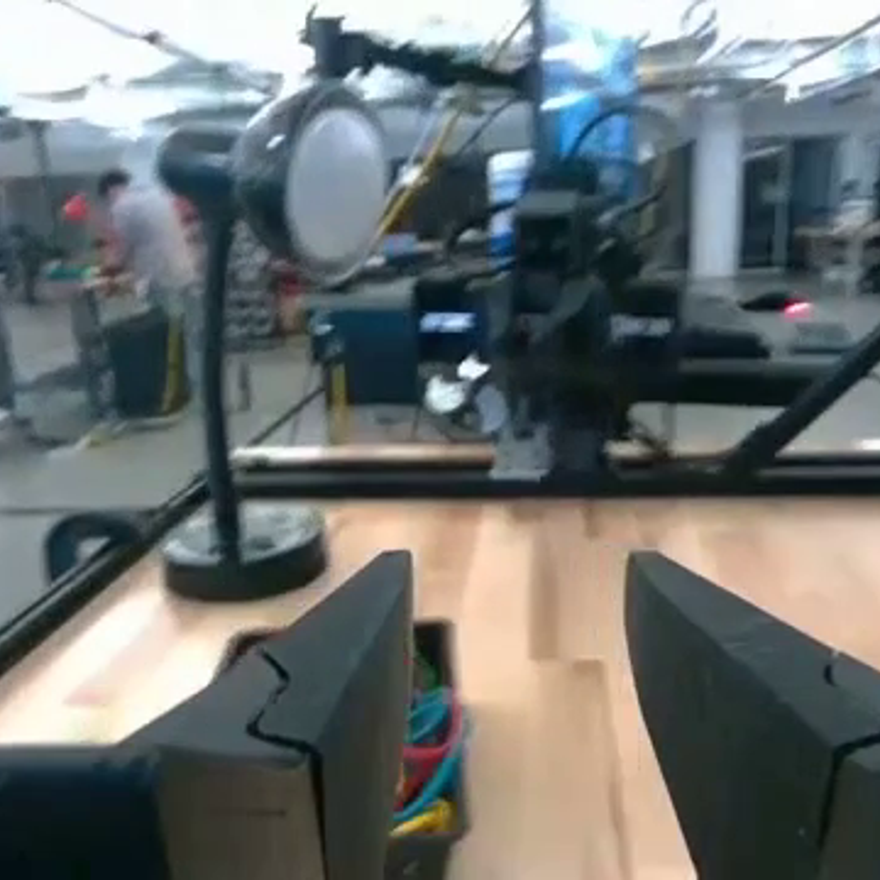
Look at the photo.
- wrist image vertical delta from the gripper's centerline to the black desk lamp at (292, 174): up by 4.7 cm
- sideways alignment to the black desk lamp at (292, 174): left by 10.7 cm
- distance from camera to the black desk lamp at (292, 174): 48.0 cm
